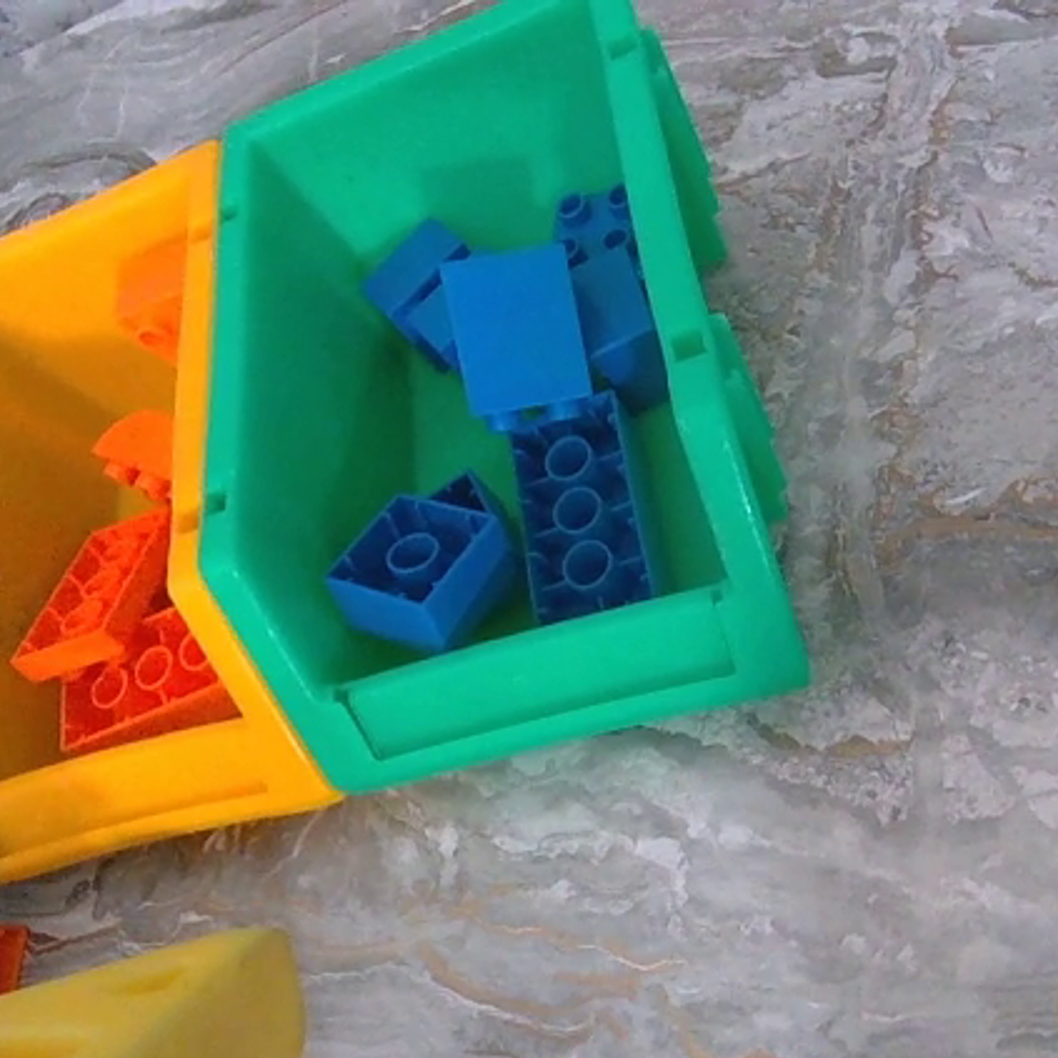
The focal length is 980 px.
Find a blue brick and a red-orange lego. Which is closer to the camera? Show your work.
Blue brick: at (426, 574), depth ≈ 23.1 cm
Red-orange lego: at (113, 576), depth ≈ 29.6 cm
Compare the depths: 23.1 < 29.6
Answer: blue brick
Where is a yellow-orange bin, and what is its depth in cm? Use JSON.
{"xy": [8, 368], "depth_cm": 31.2}
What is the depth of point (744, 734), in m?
0.243
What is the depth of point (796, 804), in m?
0.233
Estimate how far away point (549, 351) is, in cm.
24.5
